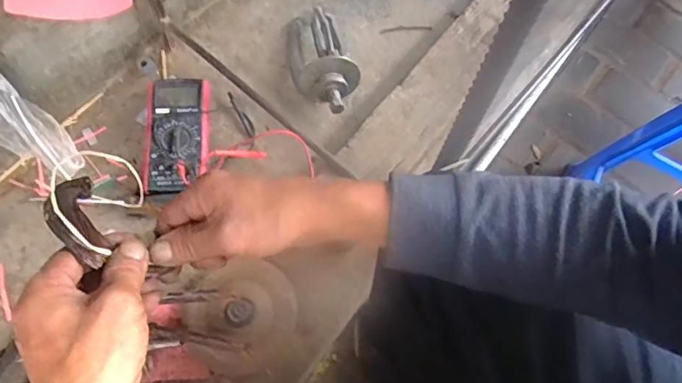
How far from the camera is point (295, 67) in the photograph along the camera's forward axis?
834mm

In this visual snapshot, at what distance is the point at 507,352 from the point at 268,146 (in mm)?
496

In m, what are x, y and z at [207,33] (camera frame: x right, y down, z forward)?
(-0.236, -0.279, 0.881)

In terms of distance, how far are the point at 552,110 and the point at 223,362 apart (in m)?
0.821

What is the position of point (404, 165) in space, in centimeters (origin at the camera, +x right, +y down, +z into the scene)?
(9.1, -3.8, 73.0)

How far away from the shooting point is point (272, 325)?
0.685 m

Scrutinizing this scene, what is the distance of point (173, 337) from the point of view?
664 mm

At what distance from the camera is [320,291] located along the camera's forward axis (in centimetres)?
70.4

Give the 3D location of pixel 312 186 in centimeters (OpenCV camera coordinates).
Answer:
(-2.0, -0.4, 35.6)

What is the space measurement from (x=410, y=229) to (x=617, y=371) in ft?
0.689

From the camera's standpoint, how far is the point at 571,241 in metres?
0.337

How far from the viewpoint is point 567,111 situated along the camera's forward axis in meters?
1.090

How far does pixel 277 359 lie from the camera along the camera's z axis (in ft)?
2.220

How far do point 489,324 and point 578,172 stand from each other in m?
0.659

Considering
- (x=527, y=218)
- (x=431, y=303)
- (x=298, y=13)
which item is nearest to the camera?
(x=527, y=218)

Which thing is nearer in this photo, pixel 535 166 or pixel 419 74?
pixel 419 74

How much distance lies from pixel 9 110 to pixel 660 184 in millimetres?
1109

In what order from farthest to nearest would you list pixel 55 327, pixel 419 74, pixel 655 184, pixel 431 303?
pixel 655 184, pixel 419 74, pixel 431 303, pixel 55 327

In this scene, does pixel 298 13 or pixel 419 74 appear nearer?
pixel 419 74

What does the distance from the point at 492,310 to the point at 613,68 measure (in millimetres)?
978

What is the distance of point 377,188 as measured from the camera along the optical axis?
36.1cm

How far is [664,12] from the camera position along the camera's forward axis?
1272 mm

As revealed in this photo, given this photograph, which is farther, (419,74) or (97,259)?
(419,74)
